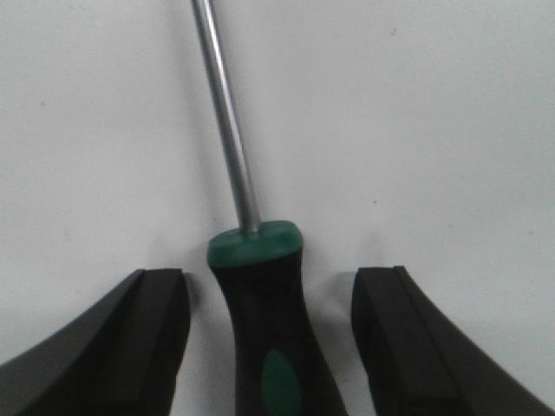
1. From where this photo was taken, how far away is the surface at 76,83?
(A) 11.7 centimetres
(B) 21.2 centimetres
(C) 38.2 centimetres
A
2. Estimate the distance from the camera to the surface at 525,178.
(A) 19.0 centimetres
(B) 12.5 centimetres
(C) 8.2 centimetres
(D) 5.3 centimetres
B
3. How far does the camera sit from the surface at 42,183?
(A) 12.1 centimetres
(B) 5.9 centimetres
(C) 2.9 centimetres
(D) 24.6 centimetres
A
4. does the surface at 295,33 exceed 7 centimetres in distance from the camera
(A) Yes
(B) No
A
5. What is the direct line distance between the surface at 42,183 and the surface at 525,178?
(A) 6.0 centimetres
(B) 13.8 centimetres
(C) 9.1 centimetres
B
6. What's the z-distance of the surface at 107,229 from the camera?
(A) 2.7 centimetres
(B) 12.3 centimetres
(C) 5.8 centimetres
B
7. Depth of the surface at 32,232 from the viewer?
(A) 12.2 centimetres
(B) 3.5 centimetres
(C) 1.9 centimetres
(D) 6.6 centimetres
A
